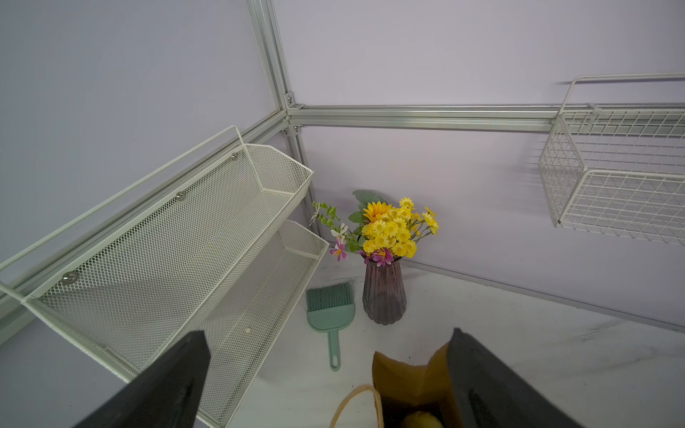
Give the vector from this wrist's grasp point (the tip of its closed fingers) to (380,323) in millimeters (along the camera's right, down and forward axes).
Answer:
(102, 197, 469)

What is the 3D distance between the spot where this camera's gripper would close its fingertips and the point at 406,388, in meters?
0.298

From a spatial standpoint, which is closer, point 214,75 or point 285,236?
point 214,75

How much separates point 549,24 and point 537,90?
7.9 centimetres

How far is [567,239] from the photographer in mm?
477

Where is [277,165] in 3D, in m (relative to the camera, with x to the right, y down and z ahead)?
(-0.110, -0.078, 0.440)

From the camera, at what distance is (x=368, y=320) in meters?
0.576

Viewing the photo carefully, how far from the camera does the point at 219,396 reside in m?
0.389

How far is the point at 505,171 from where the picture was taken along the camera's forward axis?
1.487ft

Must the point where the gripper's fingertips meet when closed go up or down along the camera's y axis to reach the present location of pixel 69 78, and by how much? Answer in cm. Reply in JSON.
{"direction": "up", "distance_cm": 18.6}

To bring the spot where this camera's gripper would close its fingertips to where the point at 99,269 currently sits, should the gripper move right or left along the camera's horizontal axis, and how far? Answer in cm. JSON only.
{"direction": "left", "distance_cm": 27.8}

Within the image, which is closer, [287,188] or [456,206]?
[287,188]

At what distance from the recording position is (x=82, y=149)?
0.909 ft

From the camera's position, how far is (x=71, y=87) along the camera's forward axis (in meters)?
0.262

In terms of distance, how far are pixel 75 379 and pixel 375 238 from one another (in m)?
0.433

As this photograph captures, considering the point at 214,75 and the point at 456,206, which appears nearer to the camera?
the point at 214,75

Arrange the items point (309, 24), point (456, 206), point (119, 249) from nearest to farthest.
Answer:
point (119, 249), point (309, 24), point (456, 206)

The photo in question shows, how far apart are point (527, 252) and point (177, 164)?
70.1 cm

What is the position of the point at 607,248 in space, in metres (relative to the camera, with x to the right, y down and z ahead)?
(0.514, 0.068, 0.456)

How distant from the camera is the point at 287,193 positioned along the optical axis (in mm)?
476

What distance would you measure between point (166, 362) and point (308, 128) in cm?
56.8

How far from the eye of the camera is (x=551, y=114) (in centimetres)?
35.4

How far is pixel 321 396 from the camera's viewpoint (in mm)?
475

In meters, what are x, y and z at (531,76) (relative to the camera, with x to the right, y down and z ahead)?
(0.291, -0.188, 0.358)

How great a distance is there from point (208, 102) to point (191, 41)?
3.22 inches

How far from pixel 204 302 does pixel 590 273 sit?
70.8 centimetres

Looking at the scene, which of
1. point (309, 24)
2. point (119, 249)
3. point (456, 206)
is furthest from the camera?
point (456, 206)
